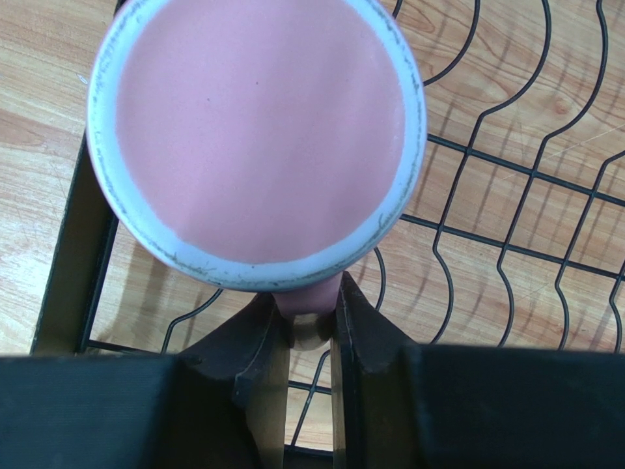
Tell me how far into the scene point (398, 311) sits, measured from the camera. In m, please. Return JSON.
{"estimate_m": 0.226}
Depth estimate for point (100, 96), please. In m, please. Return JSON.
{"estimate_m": 0.072}
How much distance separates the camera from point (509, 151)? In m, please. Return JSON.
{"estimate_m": 0.220}
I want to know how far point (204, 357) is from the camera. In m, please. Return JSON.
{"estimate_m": 0.075}
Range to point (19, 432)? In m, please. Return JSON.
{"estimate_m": 0.031}
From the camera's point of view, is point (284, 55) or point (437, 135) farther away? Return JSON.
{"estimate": "point (437, 135)"}
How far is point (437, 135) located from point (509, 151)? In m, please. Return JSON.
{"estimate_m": 0.042}
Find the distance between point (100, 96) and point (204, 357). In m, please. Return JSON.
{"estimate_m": 0.049}
